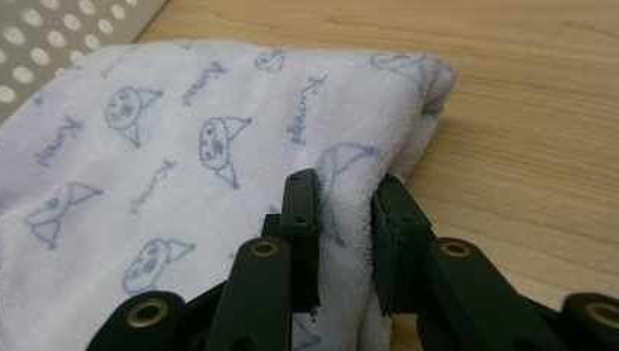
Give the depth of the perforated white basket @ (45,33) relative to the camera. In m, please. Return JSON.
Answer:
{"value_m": 0.195}
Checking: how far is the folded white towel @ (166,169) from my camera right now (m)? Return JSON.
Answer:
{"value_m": 0.123}
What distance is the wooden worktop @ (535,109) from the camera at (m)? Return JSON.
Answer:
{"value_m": 0.129}
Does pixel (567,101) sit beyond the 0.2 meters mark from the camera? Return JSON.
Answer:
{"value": false}
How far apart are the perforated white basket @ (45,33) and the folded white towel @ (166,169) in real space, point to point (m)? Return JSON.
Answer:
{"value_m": 0.151}
